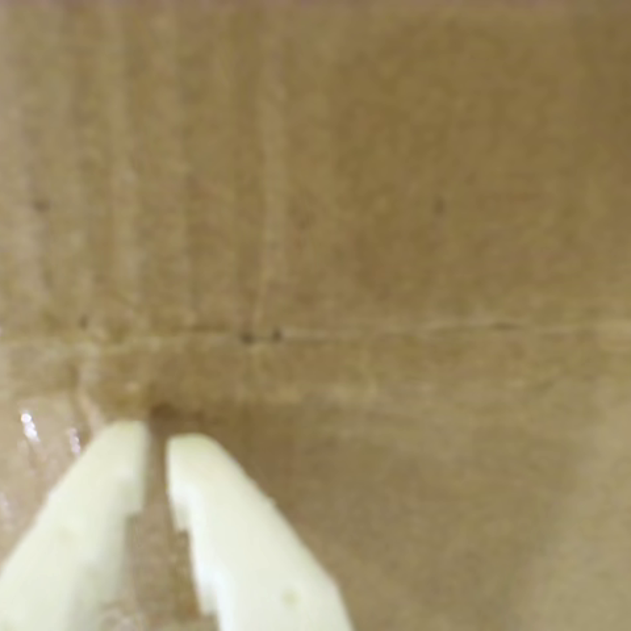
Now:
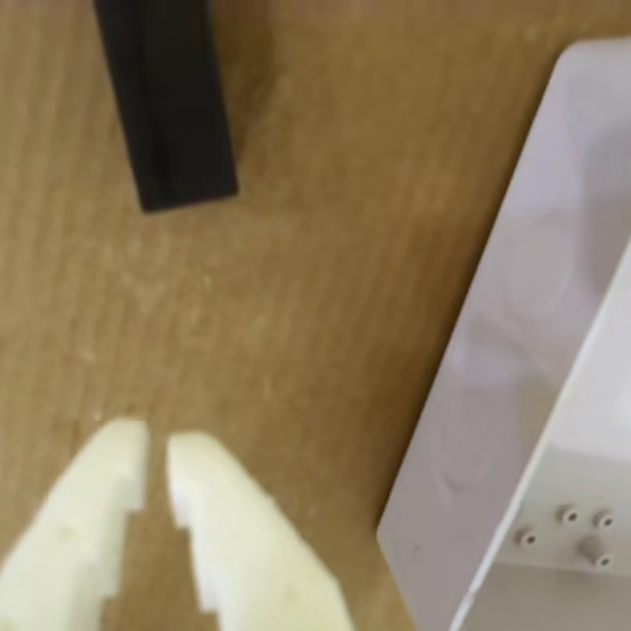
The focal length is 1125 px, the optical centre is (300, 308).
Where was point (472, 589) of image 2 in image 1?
out of view
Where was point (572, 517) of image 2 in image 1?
out of view
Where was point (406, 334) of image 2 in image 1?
out of view
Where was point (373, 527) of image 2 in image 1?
out of view
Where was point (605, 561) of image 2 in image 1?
out of view
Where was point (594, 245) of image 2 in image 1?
out of view
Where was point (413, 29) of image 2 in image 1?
out of view
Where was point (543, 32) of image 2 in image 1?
out of view
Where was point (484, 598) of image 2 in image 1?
out of view
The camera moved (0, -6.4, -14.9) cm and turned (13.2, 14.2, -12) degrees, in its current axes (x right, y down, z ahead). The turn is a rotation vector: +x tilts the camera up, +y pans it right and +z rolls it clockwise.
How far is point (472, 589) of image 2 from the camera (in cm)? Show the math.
Same point in image 1: out of view, so can't triangulate
Estimated depth ≈ 20.4 cm
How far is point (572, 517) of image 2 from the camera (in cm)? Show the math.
Same point in image 1: out of view, so can't triangulate
Estimated depth ≈ 25.0 cm
